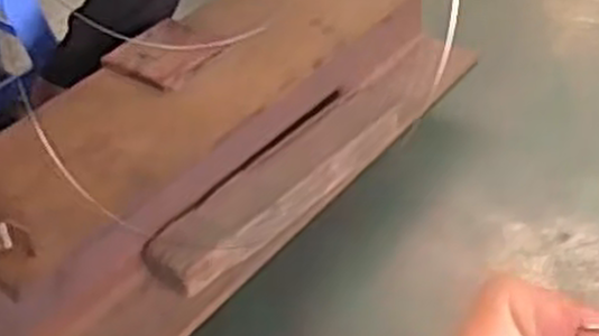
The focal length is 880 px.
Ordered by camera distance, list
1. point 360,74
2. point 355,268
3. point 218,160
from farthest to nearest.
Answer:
point 360,74 → point 218,160 → point 355,268

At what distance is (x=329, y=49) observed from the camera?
1.010 metres

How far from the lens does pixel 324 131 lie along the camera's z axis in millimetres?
1107

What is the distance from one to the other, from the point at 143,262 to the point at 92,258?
52mm

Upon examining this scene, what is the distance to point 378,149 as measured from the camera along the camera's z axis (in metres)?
1.119

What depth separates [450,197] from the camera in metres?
1.053

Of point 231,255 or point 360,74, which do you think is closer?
point 231,255

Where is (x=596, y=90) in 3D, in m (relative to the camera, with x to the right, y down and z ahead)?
(0.410, -0.107, 1.167)

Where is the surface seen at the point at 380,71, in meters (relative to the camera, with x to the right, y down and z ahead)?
(0.114, -0.135, 1.220)

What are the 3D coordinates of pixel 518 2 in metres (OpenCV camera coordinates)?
(0.356, -0.270, 1.386)

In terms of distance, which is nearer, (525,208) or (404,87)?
(525,208)

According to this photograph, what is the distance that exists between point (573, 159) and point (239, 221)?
419mm

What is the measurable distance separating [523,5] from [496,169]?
416 mm

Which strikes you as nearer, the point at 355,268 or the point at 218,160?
the point at 355,268

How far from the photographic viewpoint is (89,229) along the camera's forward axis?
839 millimetres

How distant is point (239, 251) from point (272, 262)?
0.128 ft

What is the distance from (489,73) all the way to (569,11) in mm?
215

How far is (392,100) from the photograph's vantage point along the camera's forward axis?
3.751 feet

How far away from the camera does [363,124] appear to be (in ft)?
3.654

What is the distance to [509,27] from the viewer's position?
4.370ft

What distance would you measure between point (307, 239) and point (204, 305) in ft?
0.449

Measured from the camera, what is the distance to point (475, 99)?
1.197 meters

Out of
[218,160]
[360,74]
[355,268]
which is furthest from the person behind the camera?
[360,74]
